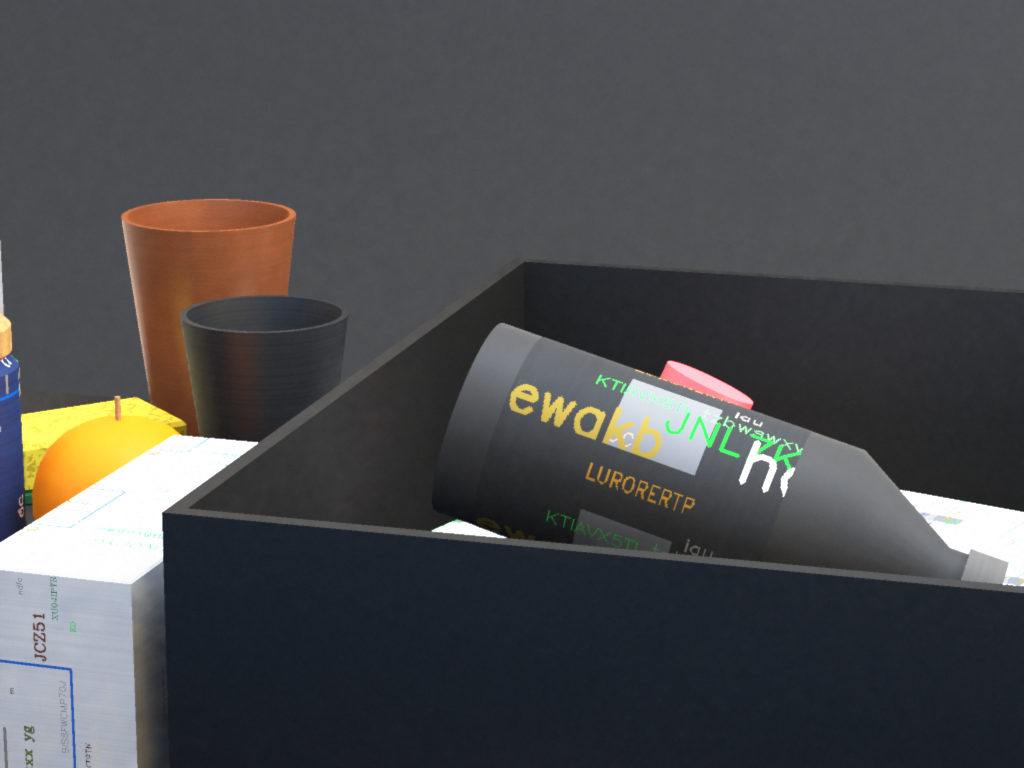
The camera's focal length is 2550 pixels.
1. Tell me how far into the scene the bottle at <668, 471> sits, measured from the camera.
Around 820 mm
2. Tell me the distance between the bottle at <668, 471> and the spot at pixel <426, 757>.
Around 122 mm
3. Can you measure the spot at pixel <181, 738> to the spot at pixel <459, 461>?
Around 126 mm
